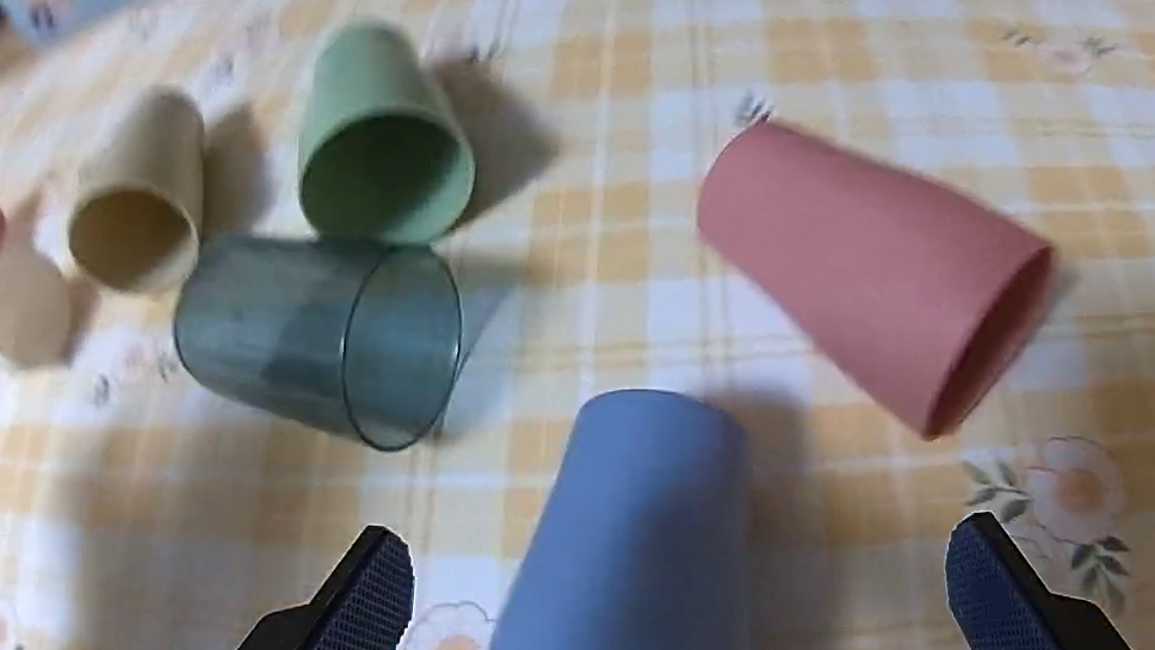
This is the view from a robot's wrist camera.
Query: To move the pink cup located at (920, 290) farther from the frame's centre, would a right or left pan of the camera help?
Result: left
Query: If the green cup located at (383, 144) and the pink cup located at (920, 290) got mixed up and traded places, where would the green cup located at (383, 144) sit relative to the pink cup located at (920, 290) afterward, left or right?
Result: right
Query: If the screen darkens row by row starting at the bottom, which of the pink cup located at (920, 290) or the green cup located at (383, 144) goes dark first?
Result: the pink cup
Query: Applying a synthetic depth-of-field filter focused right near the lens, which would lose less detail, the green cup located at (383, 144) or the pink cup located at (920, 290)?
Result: the pink cup
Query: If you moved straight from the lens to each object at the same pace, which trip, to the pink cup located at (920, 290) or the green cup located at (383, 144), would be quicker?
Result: the pink cup
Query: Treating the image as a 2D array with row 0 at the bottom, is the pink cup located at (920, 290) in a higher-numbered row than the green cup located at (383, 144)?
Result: no
